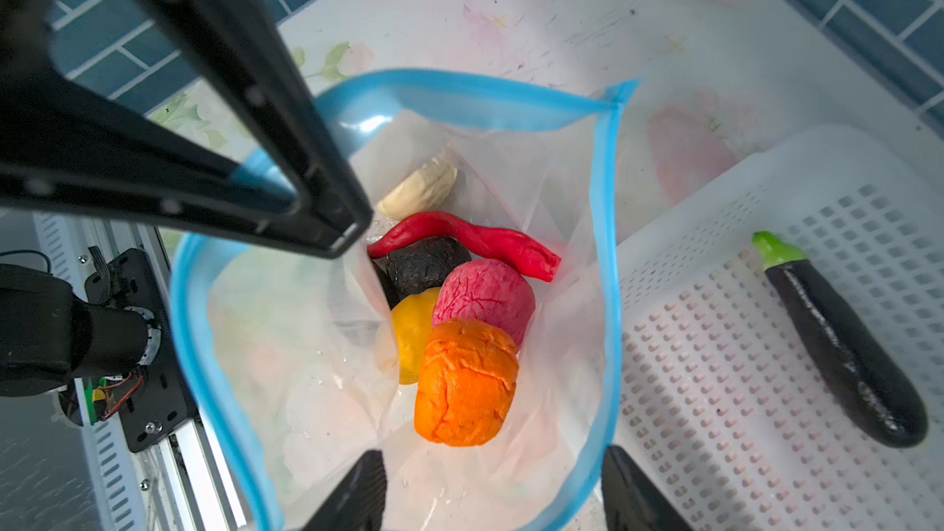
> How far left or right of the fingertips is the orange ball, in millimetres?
6 millimetres to the left
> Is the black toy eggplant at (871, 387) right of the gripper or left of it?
Right
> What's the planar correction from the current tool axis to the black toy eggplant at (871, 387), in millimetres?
276 millimetres to the right / 101 millimetres down
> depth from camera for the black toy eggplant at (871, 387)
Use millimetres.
254 millimetres
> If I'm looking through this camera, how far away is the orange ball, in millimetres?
168 millimetres
